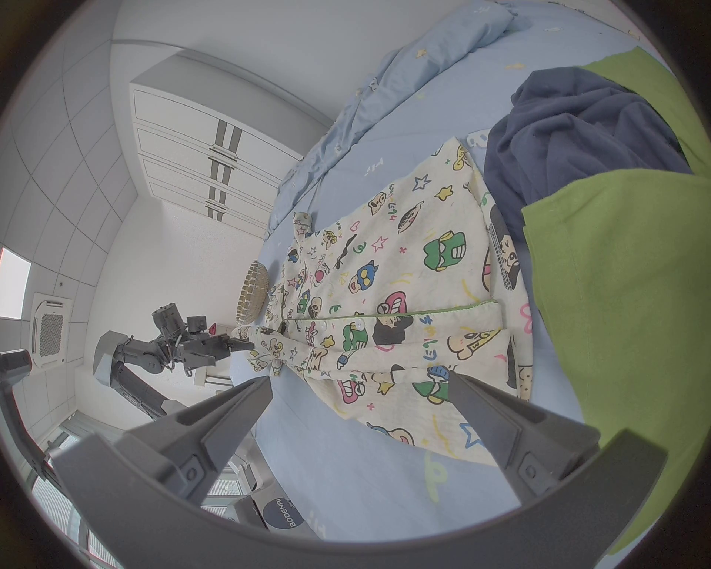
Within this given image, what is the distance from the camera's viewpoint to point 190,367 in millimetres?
245

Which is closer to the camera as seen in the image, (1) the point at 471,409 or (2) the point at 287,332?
(1) the point at 471,409

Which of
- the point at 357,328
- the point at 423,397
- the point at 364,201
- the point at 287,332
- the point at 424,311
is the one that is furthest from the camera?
the point at 287,332

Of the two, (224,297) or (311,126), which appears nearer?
(311,126)

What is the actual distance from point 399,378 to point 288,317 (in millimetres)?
321

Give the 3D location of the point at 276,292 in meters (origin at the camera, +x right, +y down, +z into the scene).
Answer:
(-0.217, 0.021, 0.506)

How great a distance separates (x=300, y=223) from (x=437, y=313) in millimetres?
462

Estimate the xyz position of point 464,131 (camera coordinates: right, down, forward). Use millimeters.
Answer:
(149, -208, 193)

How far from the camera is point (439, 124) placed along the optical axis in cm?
23.6

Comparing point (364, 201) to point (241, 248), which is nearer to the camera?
point (364, 201)

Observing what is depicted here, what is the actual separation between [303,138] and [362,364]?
5.158ft

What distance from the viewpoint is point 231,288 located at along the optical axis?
2.550m

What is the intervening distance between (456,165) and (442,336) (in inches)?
7.77

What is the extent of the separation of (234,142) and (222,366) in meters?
3.284

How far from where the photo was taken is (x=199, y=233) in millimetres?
2012

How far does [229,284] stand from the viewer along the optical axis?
2.509 meters

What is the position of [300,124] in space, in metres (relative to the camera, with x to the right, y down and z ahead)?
(-0.420, -1.238, 1.178)

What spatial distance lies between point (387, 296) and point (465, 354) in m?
0.110

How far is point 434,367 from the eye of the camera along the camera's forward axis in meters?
0.142

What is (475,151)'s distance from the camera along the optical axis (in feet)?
0.572

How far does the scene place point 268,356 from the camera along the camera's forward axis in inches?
14.28

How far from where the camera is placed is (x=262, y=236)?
2348mm

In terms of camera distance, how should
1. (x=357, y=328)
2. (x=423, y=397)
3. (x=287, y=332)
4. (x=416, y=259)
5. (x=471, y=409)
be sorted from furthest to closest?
(x=287, y=332)
(x=357, y=328)
(x=416, y=259)
(x=423, y=397)
(x=471, y=409)
